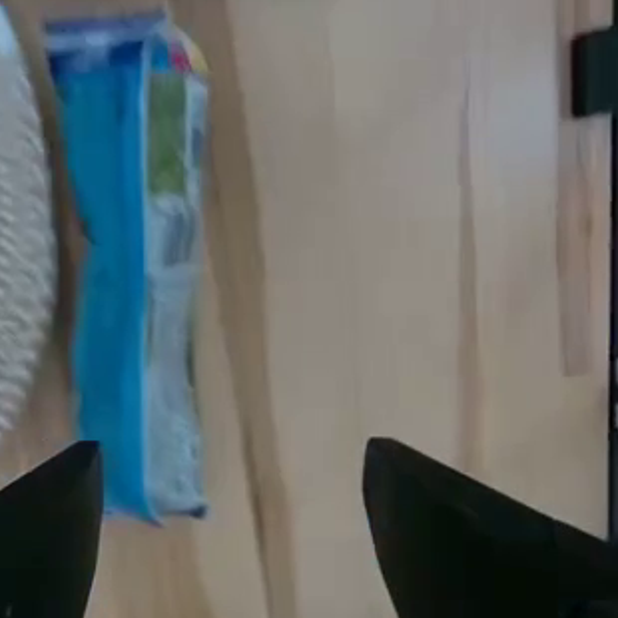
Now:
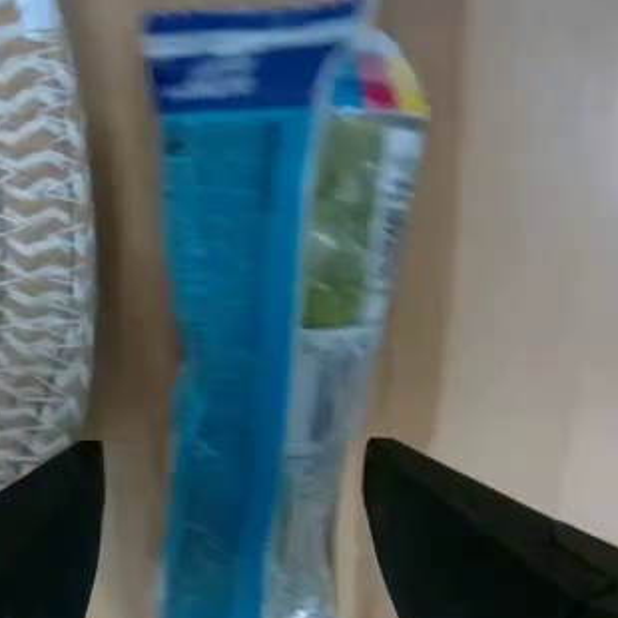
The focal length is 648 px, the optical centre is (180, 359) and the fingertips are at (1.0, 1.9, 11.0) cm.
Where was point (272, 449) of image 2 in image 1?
[140, 276]
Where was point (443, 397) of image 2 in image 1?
[262, 242]
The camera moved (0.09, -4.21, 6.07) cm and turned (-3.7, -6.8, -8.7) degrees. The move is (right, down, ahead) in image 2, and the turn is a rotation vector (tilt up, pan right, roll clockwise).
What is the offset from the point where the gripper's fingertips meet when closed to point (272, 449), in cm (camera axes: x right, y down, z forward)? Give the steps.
In image 1: (140, 276)
Lens distortion: small
Corrected for the turn = (140, 276) rotated by (3.7, 6.8, 8.7) degrees = (233, 234)
Disparity in y = 234 - 449 = -215 px
Pixels from centre = 234 - 359 = -125 px
Depth = (focal length × move down - pixels from centre × move ahead) / disparity = (648 × (-4.21) - (-125) × 6.07) / (-215) = (-2728.08 - (-758.75)) / (-215) = -1969.33 / (-215) = 9.2 cm
Right of the camera = (x - centre x) × depth / focal length = (272 - 180) × 9.2 / 648 = 1.3 cm
Down from the camera = (y - centre y) × depth / focal length = (449 - 359) × 9.2 / 648 = 1.3 cm
From the fingertips = (right, down, depth) - fingertips = (1.3, 1.3, 9.2) - (1.0, 1.9, 11.0) = (0.3, -0.6, -1.8) cm
Between the fingers? maybe
